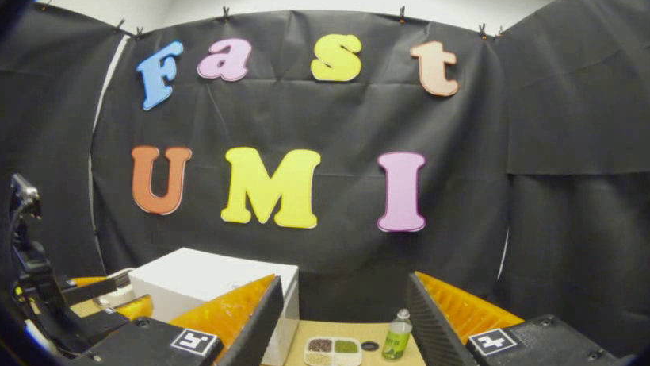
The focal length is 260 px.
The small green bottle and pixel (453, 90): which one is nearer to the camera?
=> the small green bottle
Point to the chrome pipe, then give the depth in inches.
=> There isn't a chrome pipe in this view.
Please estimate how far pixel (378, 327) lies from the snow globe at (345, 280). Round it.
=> I can't spot any snow globe.
